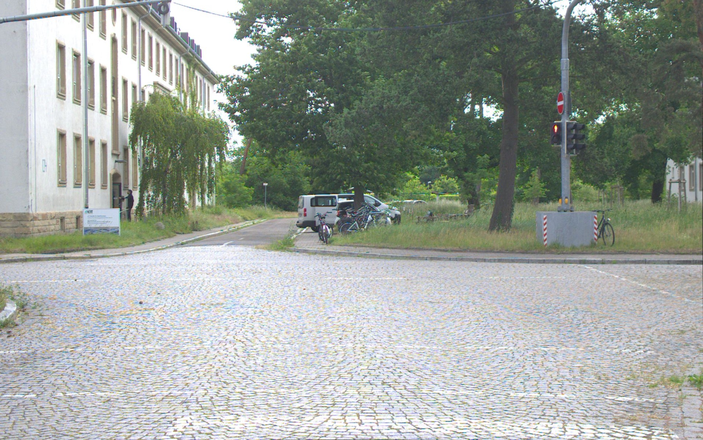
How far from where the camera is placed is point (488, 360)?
1186 cm

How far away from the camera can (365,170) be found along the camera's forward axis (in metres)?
52.9

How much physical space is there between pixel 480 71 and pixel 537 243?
5.52 meters

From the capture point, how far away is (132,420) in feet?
28.2

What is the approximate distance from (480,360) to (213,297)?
8092 millimetres

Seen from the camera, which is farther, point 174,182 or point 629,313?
point 174,182

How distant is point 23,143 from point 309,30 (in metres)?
15.6

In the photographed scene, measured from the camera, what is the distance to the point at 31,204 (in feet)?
146

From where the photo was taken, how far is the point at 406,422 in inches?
333

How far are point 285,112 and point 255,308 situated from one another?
119ft

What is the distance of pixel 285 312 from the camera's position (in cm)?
1641

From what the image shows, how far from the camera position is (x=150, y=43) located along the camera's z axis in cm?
6878

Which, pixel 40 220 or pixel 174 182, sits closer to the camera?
pixel 40 220

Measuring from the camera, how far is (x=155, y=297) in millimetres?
19198

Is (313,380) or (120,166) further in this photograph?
(120,166)

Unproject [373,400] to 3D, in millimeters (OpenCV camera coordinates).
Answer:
(181, 1364, 9329)

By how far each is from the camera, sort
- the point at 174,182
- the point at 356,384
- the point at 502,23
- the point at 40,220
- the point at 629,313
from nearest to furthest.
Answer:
the point at 356,384 < the point at 629,313 < the point at 502,23 < the point at 40,220 < the point at 174,182

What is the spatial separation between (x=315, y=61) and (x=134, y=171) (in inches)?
655

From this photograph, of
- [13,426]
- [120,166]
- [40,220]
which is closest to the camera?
[13,426]

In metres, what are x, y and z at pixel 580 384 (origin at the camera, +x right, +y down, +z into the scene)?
(1.93, 1.40, 10.45)

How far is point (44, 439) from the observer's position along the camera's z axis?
8.09 meters

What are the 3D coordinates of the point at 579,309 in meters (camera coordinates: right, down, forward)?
(3.15, 1.28, 17.19)

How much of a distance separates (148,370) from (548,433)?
4139 millimetres
